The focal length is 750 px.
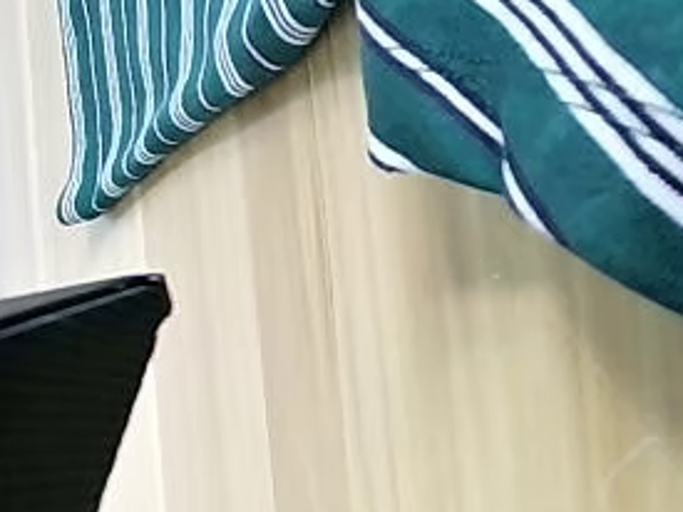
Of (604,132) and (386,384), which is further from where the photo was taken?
(386,384)

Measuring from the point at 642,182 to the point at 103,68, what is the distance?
263 mm

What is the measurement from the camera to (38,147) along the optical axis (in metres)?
0.388

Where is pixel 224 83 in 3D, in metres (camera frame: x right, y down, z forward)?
(-0.032, -0.049, 0.223)

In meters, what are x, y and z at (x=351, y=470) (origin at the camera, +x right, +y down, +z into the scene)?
(0.003, 0.052, 0.188)

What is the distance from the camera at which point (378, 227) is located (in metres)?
0.174

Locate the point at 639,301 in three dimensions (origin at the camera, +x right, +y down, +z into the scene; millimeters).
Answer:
(48, 8, 115)

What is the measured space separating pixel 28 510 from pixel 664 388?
0.085 meters

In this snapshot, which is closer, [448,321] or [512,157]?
[512,157]

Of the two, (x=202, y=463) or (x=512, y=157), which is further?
(x=202, y=463)

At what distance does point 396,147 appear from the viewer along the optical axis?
128mm

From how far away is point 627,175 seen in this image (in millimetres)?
89

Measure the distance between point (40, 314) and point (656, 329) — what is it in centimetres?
8.4

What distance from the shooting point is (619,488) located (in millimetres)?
120

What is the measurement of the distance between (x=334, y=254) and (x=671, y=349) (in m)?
0.097

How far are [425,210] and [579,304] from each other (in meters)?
0.045

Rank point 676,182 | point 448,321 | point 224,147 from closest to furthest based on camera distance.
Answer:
point 676,182 < point 448,321 < point 224,147

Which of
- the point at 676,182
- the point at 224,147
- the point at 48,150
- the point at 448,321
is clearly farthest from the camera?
the point at 48,150

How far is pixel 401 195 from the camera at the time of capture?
6.58 inches

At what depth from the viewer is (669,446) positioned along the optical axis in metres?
0.112

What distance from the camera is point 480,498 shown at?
14.8 cm

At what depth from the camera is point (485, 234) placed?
0.475ft

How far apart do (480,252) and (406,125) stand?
34mm
